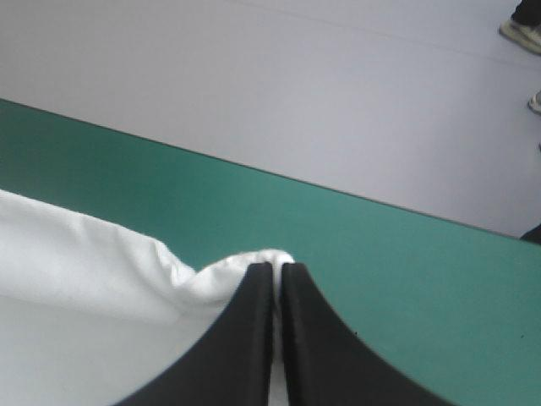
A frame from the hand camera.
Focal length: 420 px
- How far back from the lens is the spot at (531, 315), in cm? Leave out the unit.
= 37.5
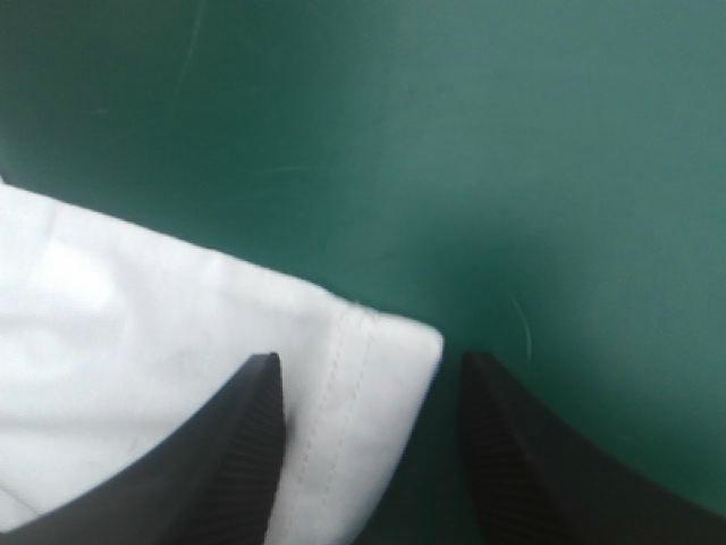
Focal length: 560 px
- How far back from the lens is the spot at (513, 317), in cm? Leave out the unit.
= 12.5
